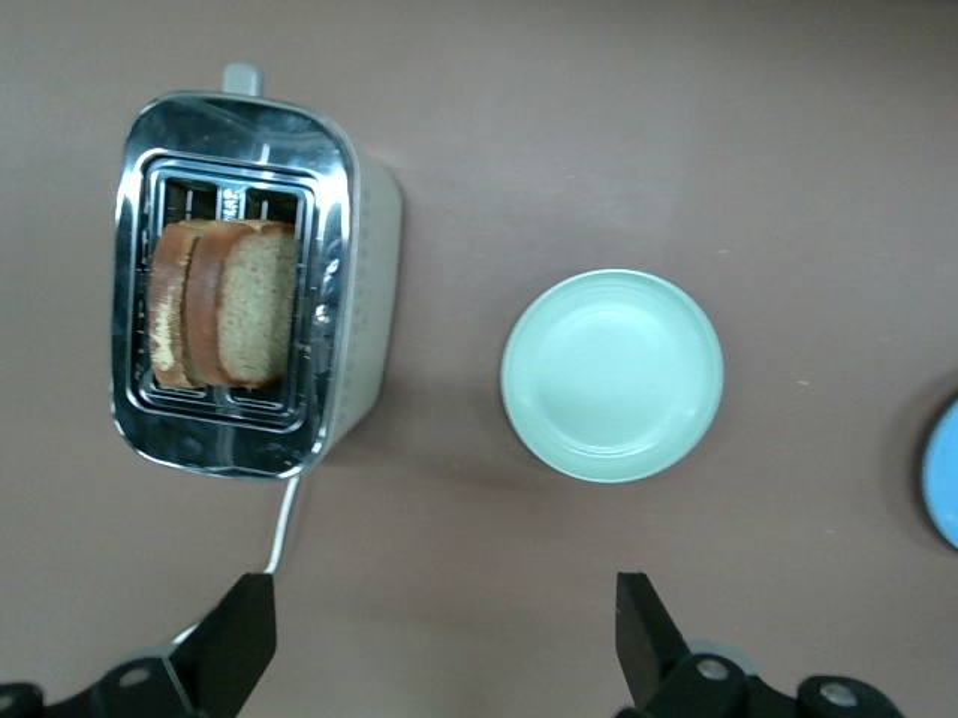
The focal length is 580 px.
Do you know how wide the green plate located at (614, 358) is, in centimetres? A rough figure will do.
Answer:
Close to 20 centimetres.
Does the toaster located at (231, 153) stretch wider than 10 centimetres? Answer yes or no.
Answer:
Yes.
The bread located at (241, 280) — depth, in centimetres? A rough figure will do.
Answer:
Estimated at 35 centimetres.
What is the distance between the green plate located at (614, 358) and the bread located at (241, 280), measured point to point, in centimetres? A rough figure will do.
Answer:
Straight line: 34 centimetres.
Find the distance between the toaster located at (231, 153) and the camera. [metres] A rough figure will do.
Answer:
Looks like 0.36 metres.
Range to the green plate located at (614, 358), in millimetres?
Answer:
It's 547 millimetres away.
